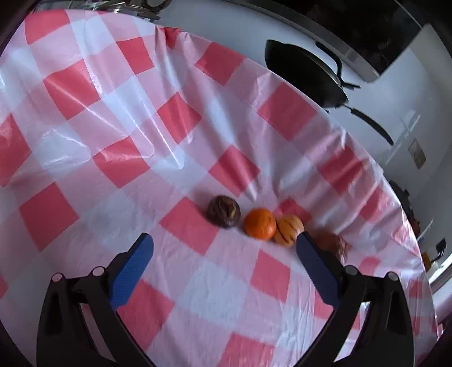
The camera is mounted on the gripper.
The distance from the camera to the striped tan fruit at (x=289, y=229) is 20.7 cm.
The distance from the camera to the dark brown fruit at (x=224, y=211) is 19.2 cm.
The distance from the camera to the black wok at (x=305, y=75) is 35.0 cm.
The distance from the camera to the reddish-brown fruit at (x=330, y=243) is 21.2 cm.
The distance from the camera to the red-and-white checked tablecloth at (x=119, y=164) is 17.9 cm.
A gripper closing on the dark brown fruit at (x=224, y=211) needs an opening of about 4.0 cm.
